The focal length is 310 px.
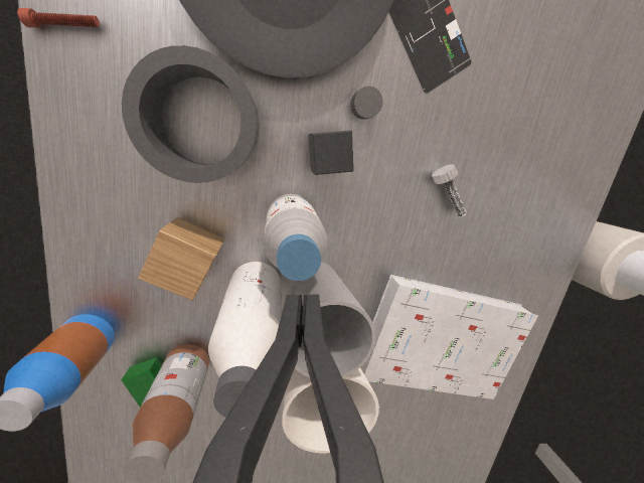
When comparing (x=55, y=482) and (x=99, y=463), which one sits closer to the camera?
(x=99, y=463)

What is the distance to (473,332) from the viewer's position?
371 mm

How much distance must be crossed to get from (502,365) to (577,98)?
0.32 metres

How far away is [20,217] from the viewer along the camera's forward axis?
114.7 cm

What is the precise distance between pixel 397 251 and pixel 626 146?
0.29 meters

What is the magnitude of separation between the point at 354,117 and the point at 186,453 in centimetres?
46.3

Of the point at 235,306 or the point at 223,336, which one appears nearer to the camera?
the point at 223,336

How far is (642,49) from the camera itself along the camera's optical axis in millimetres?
322

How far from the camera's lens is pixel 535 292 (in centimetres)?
40.0

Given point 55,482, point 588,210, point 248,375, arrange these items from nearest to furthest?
point 248,375 < point 588,210 < point 55,482

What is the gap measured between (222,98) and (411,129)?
7.34 inches

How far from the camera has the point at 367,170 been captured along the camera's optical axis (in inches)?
12.63

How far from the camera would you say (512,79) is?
1.028 ft

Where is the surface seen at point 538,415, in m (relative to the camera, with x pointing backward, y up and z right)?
(-1.884, -1.069, 1.336)

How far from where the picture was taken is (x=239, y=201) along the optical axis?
0.31 metres

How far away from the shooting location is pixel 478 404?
0.45 m

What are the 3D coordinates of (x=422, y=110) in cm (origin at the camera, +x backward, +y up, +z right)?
(-31.0, 13.3, 10.1)
